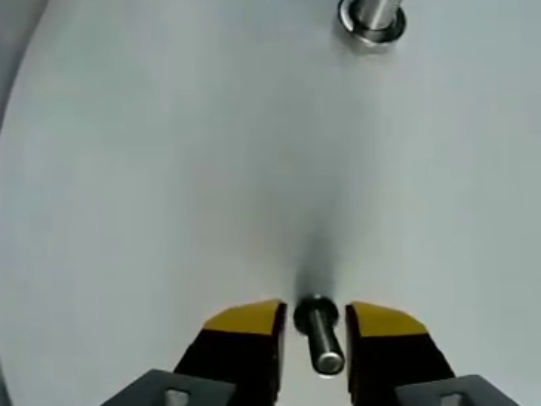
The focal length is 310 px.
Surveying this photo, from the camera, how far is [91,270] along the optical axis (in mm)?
147

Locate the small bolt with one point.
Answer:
[322,343]

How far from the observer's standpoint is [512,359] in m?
0.12

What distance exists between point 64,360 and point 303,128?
196 mm

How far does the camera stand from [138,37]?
15.6 cm

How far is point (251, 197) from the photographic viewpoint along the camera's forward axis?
0.14 metres

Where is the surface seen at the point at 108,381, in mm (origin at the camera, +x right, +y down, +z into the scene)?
(-94, 103, 141)

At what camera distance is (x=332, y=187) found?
0.14 m

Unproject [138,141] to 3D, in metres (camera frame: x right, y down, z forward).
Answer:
(-0.069, -0.030, 0.150)

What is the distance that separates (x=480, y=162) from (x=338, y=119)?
80 mm

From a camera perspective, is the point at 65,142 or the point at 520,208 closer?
the point at 520,208

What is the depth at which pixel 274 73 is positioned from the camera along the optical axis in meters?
0.15

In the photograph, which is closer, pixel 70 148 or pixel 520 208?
pixel 520 208

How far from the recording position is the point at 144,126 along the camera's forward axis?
0.15 metres

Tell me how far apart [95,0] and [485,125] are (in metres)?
0.27

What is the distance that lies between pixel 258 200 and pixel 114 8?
0.16 m

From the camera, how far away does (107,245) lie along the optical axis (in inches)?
5.79
